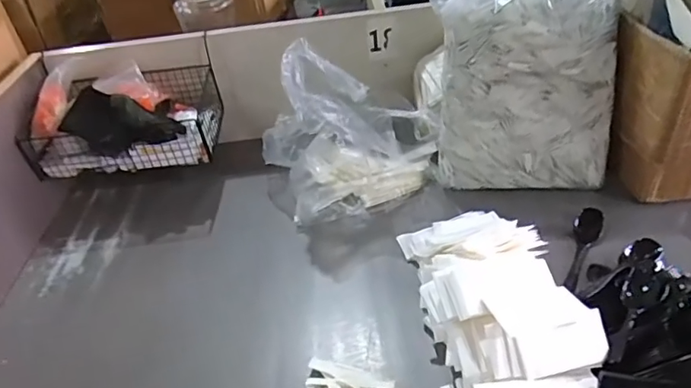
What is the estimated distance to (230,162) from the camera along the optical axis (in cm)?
89.5

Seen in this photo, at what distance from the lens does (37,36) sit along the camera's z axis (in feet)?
3.466

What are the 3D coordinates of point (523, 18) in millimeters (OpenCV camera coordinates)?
(227, -224, 681)

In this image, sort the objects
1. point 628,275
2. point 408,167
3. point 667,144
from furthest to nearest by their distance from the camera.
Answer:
point 408,167, point 667,144, point 628,275

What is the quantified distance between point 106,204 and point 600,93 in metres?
0.744

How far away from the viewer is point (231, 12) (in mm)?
932

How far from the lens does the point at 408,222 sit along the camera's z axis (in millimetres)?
737

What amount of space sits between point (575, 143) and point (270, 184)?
1.468ft

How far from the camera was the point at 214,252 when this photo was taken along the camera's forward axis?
73.8 centimetres

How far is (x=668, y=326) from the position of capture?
1.537 feet

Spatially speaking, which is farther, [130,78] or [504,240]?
[130,78]

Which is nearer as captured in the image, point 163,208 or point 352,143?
point 352,143

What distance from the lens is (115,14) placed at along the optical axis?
40.94 inches

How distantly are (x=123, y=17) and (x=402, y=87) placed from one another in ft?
1.895

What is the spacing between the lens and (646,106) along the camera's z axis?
66.7 centimetres

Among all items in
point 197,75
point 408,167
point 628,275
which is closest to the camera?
point 628,275

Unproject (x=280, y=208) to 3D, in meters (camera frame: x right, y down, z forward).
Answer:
(-0.095, 0.022, 0.781)

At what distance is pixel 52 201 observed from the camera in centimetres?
84.7

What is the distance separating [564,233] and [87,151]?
26.62 inches

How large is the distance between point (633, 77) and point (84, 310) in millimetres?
763

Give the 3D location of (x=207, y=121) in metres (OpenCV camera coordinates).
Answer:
(-0.215, -0.113, 0.829)

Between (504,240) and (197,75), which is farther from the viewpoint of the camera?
(197,75)

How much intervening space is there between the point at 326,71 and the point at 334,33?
7.52 inches
